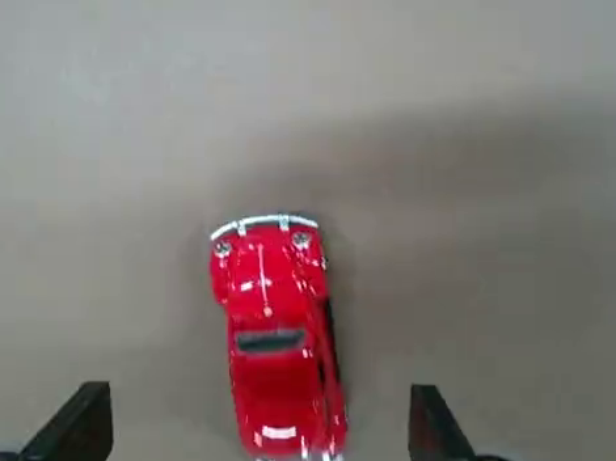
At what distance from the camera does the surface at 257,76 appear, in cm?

About 19.4 cm from the camera.

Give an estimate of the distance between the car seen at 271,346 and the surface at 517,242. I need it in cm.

They're about 10.5 cm apart.

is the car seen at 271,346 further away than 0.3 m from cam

no

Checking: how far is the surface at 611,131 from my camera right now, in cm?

19.3 cm.

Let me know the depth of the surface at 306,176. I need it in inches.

Close to 8.0 in.

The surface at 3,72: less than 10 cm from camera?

no

